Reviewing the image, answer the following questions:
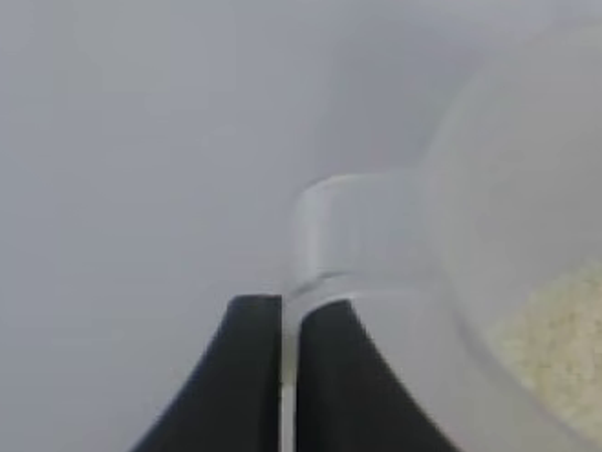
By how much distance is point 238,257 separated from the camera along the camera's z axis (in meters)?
0.362

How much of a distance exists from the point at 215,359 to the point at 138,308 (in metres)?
0.244

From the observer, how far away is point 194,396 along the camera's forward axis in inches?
3.64

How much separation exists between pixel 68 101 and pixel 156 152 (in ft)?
0.128

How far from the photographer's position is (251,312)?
112 mm

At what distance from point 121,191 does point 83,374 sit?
0.065m

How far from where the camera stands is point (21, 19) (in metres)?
0.311

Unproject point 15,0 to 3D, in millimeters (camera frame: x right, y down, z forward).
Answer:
(-96, -76, 310)

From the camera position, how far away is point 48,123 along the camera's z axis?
31.8cm

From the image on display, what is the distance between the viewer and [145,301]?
340 millimetres

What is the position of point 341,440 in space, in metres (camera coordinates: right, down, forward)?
(0.004, 0.019, 0.085)

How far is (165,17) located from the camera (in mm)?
343

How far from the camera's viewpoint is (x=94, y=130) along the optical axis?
1.082 ft

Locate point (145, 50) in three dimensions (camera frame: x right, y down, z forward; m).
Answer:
(-0.057, -0.064, 0.339)

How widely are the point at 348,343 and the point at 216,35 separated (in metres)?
0.270

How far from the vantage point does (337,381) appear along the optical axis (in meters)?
0.095

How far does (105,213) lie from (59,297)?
0.034m
